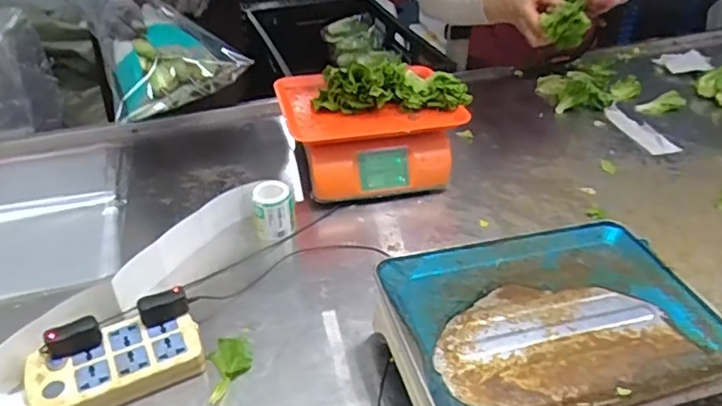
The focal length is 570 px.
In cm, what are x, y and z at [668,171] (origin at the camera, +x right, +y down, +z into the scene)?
(53.2, -5.5, 98.8)

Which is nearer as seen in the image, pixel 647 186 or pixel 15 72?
pixel 647 186

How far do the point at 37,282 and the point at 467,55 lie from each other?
3.202ft

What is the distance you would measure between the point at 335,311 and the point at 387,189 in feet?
0.880

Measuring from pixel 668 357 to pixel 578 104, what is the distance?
72.6cm

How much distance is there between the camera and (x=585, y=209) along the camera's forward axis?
0.928 metres

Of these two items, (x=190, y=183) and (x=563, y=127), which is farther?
(x=563, y=127)

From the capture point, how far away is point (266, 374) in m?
0.660

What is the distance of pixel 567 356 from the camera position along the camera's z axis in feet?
1.834

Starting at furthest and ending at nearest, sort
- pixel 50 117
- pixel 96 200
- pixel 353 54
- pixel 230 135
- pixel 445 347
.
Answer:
pixel 353 54 → pixel 50 117 → pixel 230 135 → pixel 96 200 → pixel 445 347

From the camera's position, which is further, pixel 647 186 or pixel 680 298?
pixel 647 186

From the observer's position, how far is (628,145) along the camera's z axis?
1064 millimetres

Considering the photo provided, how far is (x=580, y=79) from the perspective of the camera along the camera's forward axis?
1.210 metres

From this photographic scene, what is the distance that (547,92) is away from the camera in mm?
1240

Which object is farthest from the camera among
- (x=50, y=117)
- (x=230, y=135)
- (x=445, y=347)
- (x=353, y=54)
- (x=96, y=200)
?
(x=353, y=54)

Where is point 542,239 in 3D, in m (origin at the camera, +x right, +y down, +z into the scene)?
(0.221, 0.045, 0.694)

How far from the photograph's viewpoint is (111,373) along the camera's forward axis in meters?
0.621

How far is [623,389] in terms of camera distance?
1.715ft

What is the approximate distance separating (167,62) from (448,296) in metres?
0.557

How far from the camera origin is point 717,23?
1779 mm

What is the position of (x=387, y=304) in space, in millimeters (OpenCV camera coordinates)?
(28, 108, 607)

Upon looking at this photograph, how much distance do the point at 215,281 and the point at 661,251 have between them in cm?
64.7

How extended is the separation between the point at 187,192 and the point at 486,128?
1.896 feet
